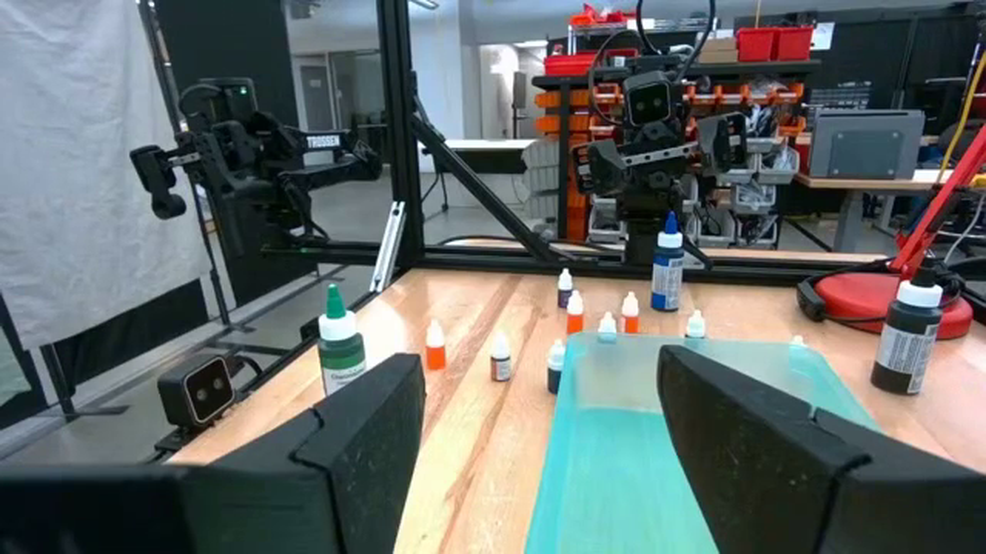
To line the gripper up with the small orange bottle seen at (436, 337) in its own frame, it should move 6.6 centimeters to the left and 16.8 centimeters down.
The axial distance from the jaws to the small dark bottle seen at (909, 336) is 27.1 centimeters.
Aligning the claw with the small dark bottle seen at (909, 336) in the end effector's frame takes 33.3 centimeters to the right and 13.1 centimeters down.
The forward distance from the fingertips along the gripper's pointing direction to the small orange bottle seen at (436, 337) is 34.0 centimeters.
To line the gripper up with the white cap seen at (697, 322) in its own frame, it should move 19.2 centimeters to the right and 15.8 centimeters down.
